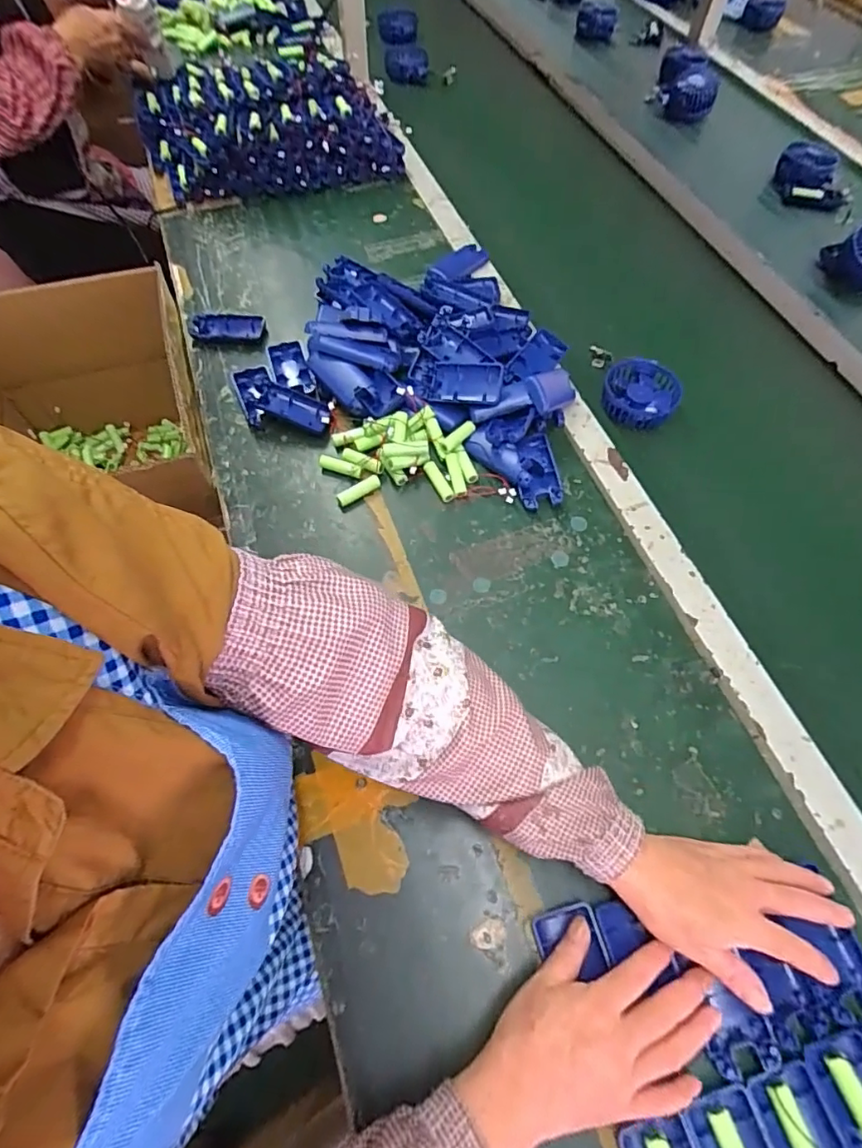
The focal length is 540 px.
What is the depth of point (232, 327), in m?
0.712
